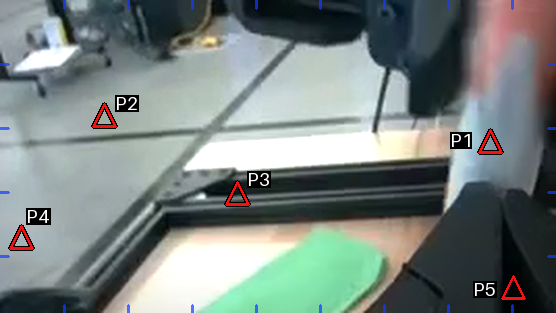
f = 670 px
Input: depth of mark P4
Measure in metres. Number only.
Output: 2.71
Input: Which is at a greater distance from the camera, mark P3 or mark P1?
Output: mark P3
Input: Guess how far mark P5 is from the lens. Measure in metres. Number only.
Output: 0.08
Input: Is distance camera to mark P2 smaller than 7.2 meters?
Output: Yes.
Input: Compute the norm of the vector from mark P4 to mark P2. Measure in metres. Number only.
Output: 1.12
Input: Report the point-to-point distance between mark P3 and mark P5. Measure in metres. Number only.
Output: 0.61
